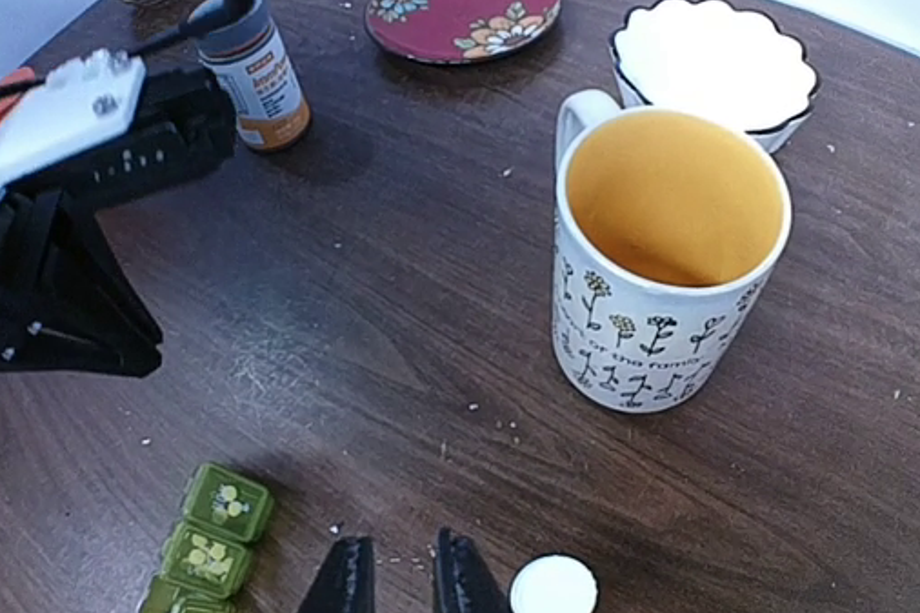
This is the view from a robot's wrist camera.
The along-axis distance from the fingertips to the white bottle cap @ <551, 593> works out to 0.058 m.
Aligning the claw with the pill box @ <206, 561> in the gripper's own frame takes 0.090 m left and 0.158 m down.
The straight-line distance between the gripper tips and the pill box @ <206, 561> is 0.212 m.
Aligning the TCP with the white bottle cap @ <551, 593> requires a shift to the right.
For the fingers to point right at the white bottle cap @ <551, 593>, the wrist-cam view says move down.
